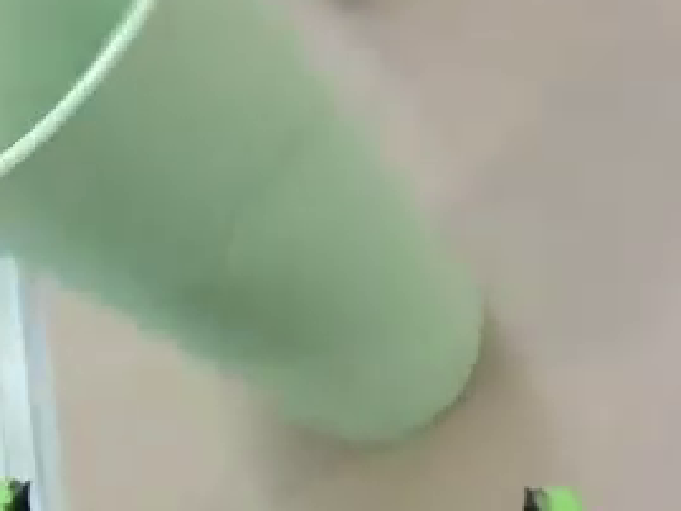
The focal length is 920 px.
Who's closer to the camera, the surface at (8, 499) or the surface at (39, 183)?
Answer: Measured from the camera, the closer of the surface at (8, 499) and the surface at (39, 183) is the surface at (8, 499).
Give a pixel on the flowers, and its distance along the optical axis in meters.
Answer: I don't see any flowers in this image.
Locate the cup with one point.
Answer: (196, 206)
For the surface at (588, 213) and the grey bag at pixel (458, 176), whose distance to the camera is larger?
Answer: I can't see the grey bag here.
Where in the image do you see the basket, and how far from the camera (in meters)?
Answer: I can't find the basket in this picture.
